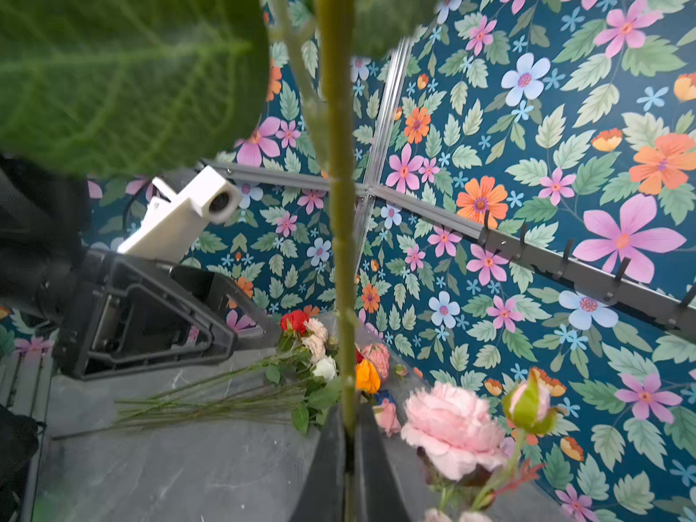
Prompt: Quick one: depth of the point at [261, 283]? [cm] Roughly is fine.
Response: 84 cm

Prompt: What's the distance from my viewpoint to the point at [605, 350]? [cm] Roughly is fine.
Response: 52 cm

Prompt: Which one is more in the foreground, the point at [553, 480] or the point at [35, 409]?
Response: the point at [35, 409]

Prompt: Could you figure out which of the point at [369, 484] and the point at [600, 415] is farther away?
Response: the point at [600, 415]

